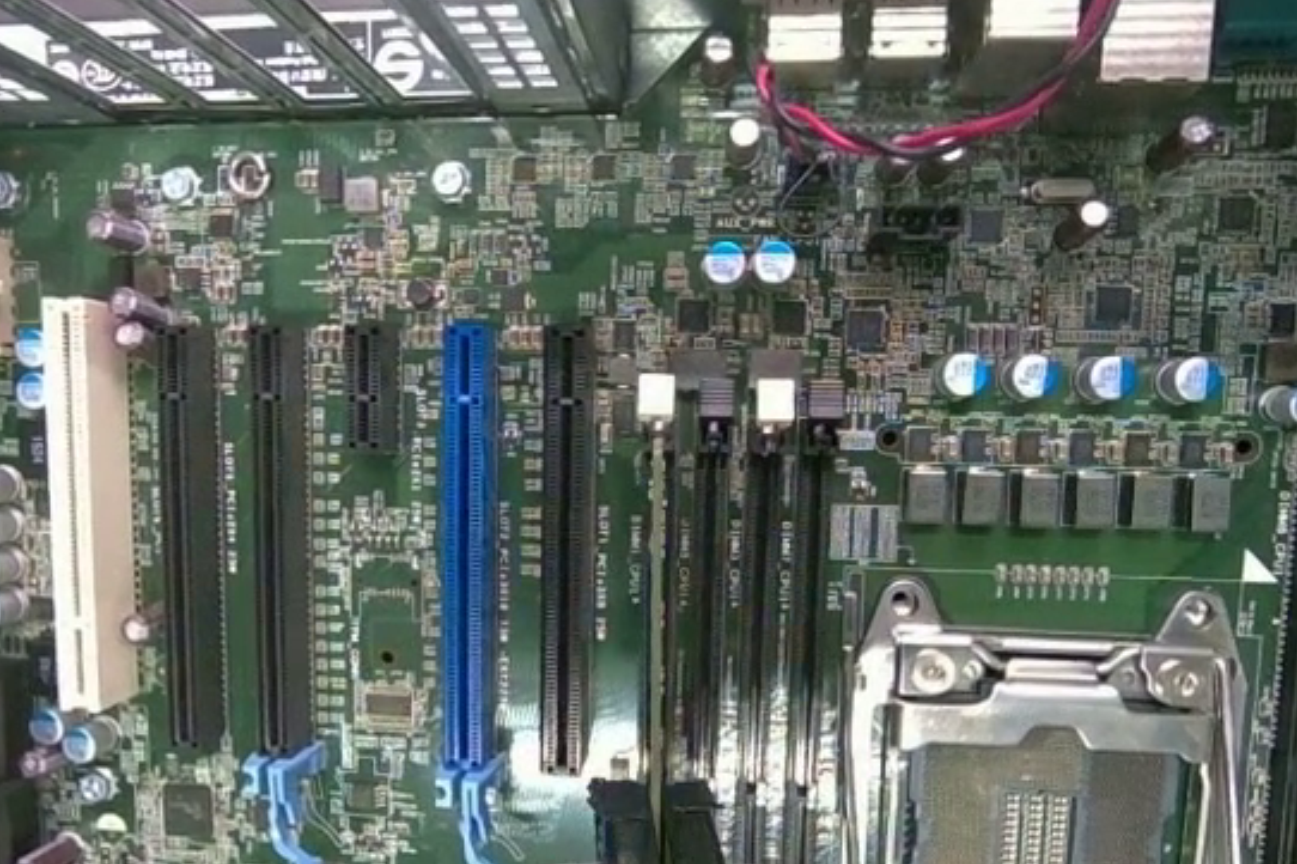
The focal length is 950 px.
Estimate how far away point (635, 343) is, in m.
0.191
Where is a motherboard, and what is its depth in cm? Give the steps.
Position in the image: (518, 463)
Endpoints: (22, 550), (1292, 534)
Size in pixels = sqrt((1292 - 22)**2 + (550 - 534)**2) = 1270 px
Real size ~ 26.7 cm
Depth = focal length * real size / size in pixels = 950 * 26.7 / 1270 = 20.0 cm
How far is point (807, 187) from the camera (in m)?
0.184
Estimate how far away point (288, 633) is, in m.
0.205
